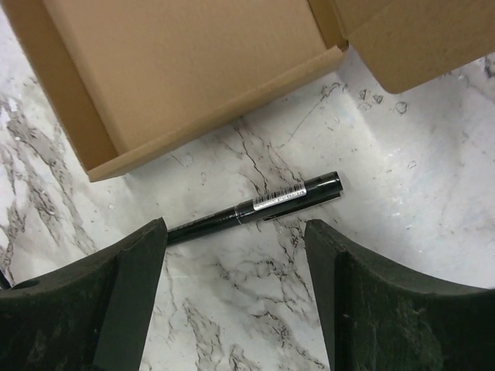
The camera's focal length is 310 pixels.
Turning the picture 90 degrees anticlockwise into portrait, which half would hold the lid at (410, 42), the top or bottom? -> Top.
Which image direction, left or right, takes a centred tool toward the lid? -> Right.
